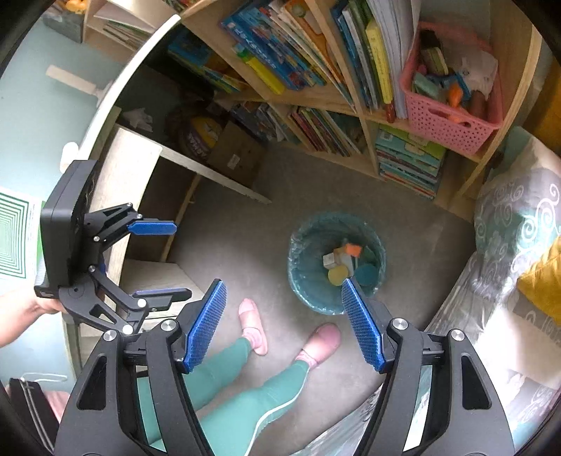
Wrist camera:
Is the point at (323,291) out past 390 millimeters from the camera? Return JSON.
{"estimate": true}
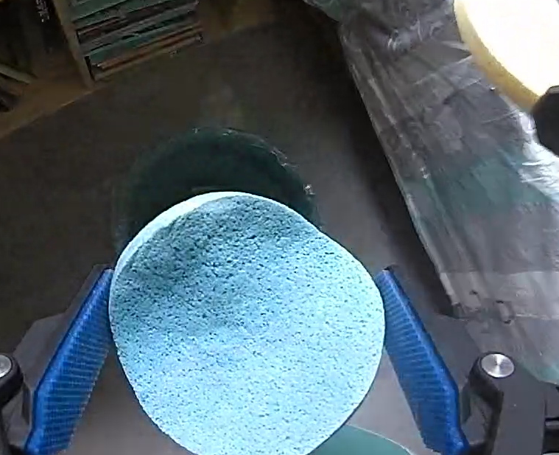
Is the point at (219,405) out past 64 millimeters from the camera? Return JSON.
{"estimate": true}
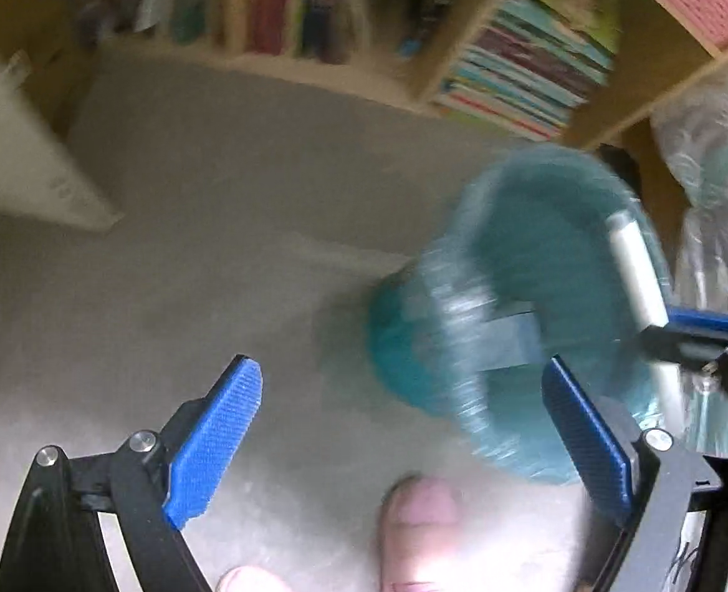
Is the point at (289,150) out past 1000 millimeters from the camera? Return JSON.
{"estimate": false}
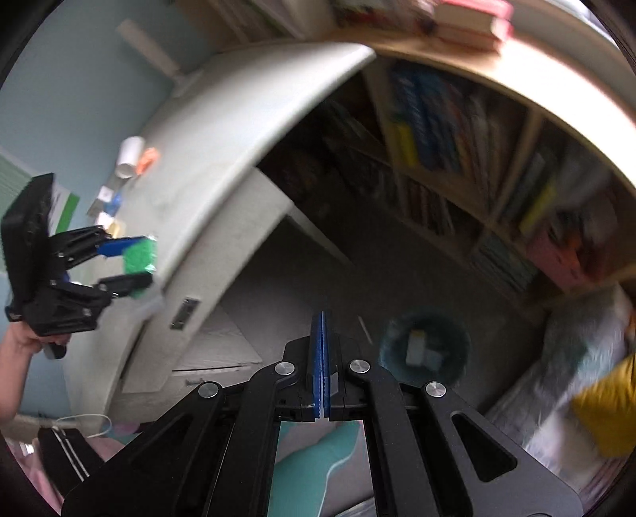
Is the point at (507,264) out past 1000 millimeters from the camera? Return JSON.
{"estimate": false}
